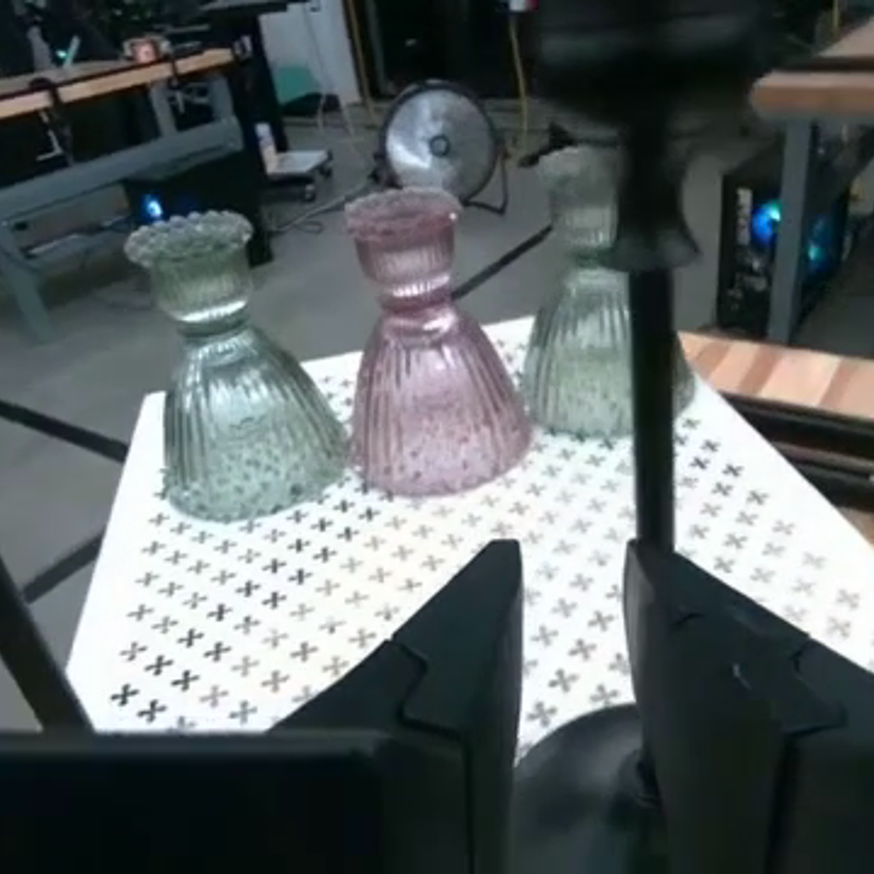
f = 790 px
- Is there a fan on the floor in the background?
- Yes, a round fan stands on the floor in the background.
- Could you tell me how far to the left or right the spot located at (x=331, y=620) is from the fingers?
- Left 62 millimeters
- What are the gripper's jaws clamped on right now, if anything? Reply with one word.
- Nothing
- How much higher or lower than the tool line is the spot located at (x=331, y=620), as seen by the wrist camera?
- Down 74 millimeters
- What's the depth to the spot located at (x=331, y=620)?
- 234 millimeters
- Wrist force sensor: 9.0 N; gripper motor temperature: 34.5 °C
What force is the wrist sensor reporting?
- The wrist force sensor is reporting 9.0 N.
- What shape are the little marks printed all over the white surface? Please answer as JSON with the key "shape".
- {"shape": "cross"}
